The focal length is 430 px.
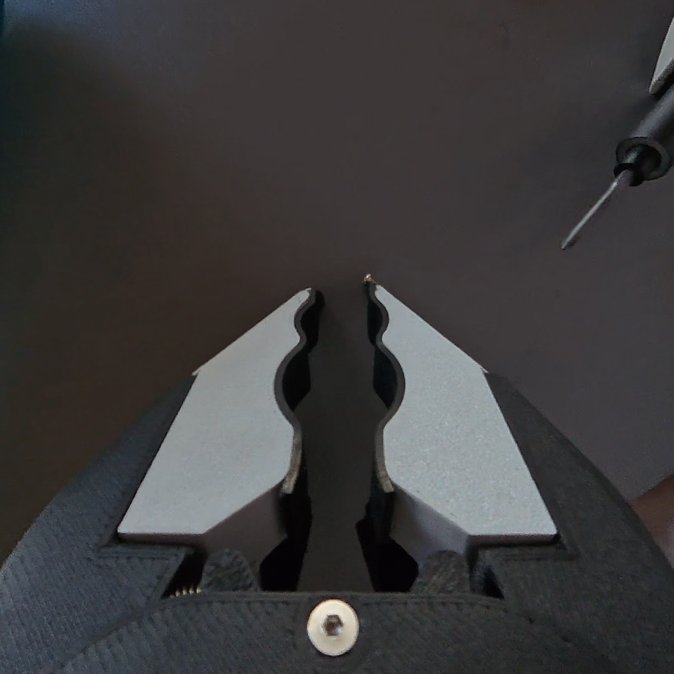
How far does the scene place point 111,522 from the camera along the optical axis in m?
0.067

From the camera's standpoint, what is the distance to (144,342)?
0.518 ft

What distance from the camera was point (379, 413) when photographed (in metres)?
0.153

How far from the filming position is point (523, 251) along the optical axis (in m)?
0.153

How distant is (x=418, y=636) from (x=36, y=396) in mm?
162

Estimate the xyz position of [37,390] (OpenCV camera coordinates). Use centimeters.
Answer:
(-10.9, 1.9, 15.9)

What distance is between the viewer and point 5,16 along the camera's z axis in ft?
0.541

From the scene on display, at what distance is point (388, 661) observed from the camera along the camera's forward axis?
4.8 centimetres

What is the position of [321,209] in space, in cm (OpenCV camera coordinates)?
(-0.5, -4.8, 15.7)

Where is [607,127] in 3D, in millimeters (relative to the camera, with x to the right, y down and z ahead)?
(99, -77, 153)

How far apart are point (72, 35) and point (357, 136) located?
0.380 ft

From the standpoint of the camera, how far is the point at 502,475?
2.85 inches

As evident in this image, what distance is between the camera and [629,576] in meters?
0.058

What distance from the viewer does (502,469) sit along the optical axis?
73mm

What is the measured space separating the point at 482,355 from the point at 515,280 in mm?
30

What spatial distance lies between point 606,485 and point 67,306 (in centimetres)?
17.3
